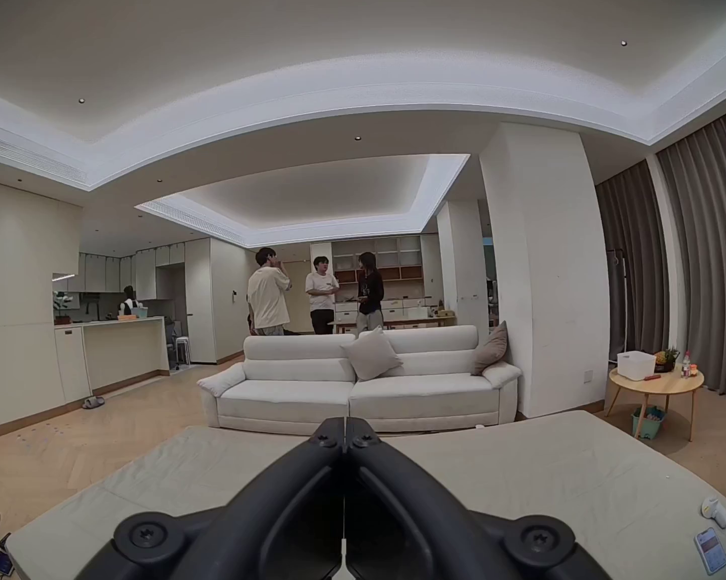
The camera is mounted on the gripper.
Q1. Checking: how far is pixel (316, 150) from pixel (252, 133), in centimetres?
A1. Best guess: 58.9 centimetres.

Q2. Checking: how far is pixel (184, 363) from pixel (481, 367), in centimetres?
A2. Best guess: 506.5 centimetres.

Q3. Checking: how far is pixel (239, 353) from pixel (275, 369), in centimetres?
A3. Best guess: 348.2 centimetres.

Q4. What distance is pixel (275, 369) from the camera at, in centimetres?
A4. 261.0 centimetres from the camera.

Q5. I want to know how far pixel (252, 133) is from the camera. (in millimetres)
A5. 1824 millimetres from the camera.

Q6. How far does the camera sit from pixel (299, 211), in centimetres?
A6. Estimated at 484.2 centimetres.

